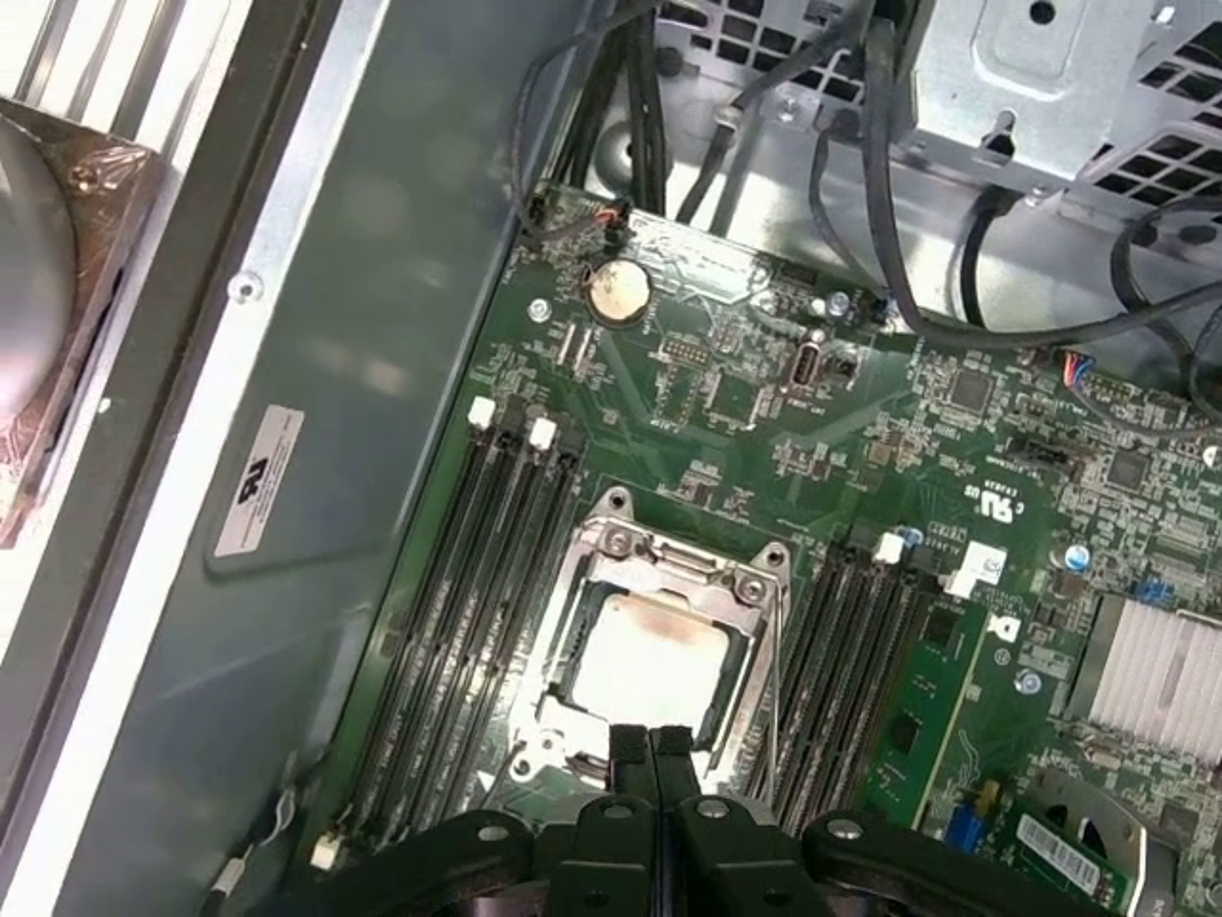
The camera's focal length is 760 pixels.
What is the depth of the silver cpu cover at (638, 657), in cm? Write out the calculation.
Physical size ≈ 7.5 cm
Edges: (542, 624), (759, 700)
Apparent size = sqrt((759 - 542)^2 + (700 - 624)^2) = 230 px
Depth = focal length * physical size / apparent size = 760 * 7.5 / 230 = 24.8 cm
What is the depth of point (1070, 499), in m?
0.251
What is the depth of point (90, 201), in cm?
27.7
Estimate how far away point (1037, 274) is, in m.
0.268
